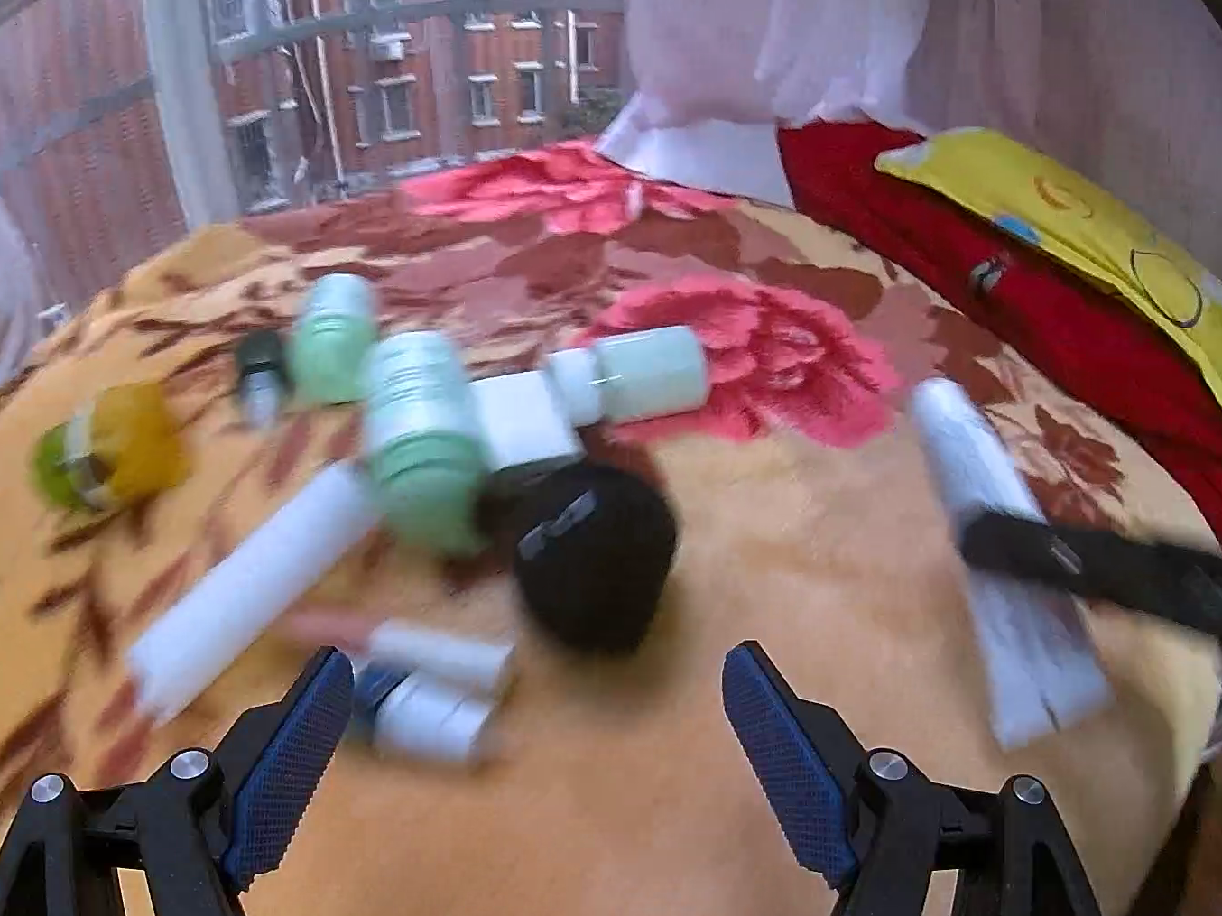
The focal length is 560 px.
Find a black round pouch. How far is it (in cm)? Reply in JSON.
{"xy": [597, 556], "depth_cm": 16.1}
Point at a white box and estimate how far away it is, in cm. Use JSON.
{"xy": [530, 421], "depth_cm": 23.4}
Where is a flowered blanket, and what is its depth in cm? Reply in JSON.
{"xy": [582, 915], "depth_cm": 10.8}
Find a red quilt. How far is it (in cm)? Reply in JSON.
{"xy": [988, 284], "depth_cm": 31.2}
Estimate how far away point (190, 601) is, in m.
0.163
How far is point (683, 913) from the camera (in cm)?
10.5
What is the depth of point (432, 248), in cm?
39.6
